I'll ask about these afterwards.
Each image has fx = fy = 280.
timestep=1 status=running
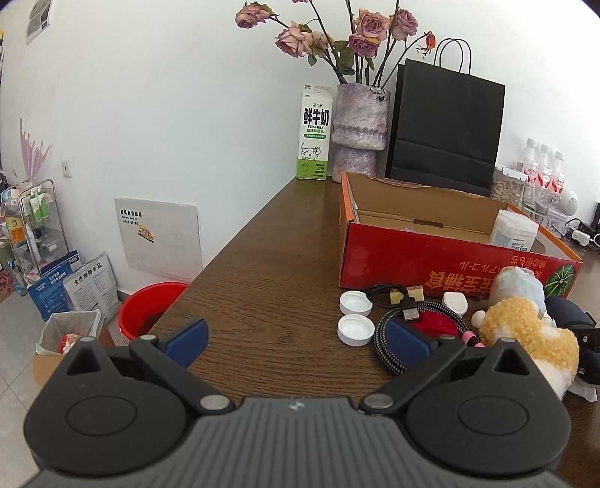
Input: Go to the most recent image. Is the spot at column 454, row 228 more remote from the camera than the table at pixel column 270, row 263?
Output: Yep.
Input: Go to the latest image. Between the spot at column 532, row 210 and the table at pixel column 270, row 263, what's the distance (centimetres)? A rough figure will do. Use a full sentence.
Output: Taking depth into account, the spot at column 532, row 210 and the table at pixel column 270, row 263 are 65 cm apart.
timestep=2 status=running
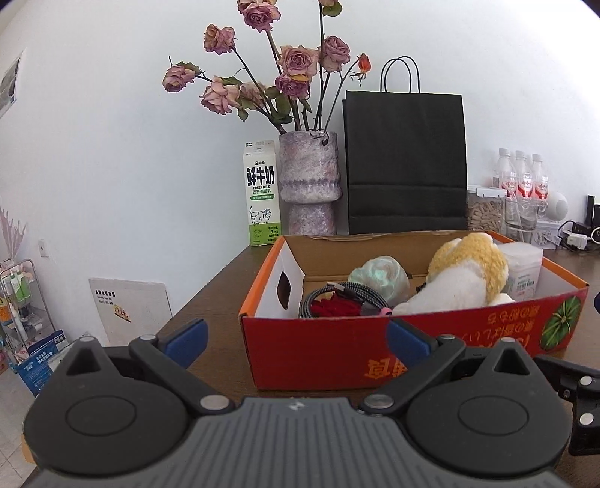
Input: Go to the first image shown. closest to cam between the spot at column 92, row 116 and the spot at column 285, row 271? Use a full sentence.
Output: From the camera's viewpoint, the closer of the spot at column 92, row 116 and the spot at column 285, row 271 is the spot at column 285, row 271.
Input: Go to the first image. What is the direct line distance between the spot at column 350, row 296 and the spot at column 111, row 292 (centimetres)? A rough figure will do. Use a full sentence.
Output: Taking depth into account, the spot at column 350, row 296 and the spot at column 111, row 292 are 133 cm apart.
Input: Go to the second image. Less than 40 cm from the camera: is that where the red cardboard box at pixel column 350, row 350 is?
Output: Yep.
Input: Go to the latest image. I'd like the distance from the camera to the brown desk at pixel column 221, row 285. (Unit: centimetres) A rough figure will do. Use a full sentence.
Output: The photo places the brown desk at pixel column 221, row 285 at a depth of 42 cm.
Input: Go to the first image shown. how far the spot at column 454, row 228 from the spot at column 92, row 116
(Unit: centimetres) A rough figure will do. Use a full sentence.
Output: distance from the spot at column 454, row 228 to the spot at column 92, row 116 is roughly 129 cm
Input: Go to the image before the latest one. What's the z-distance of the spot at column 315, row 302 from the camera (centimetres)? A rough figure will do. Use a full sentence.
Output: The spot at column 315, row 302 sits 25 cm from the camera.
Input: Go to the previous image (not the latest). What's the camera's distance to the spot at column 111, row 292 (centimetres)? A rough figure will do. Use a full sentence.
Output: The z-distance from the camera to the spot at column 111, row 292 is 115 cm.
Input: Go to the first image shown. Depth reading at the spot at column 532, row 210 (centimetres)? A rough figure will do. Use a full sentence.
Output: The camera sees the spot at column 532, row 210 at a depth of 50 cm.
